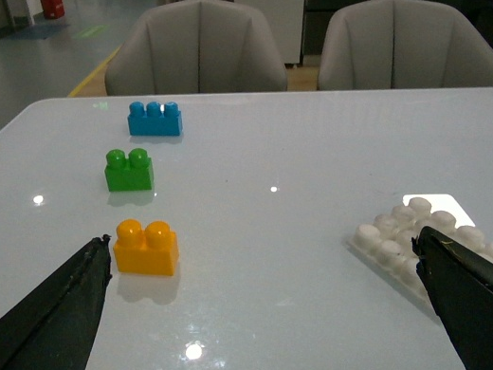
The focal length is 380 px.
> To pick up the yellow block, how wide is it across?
It's about 6.9 cm across.
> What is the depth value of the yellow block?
I'd estimate 39.8 cm.
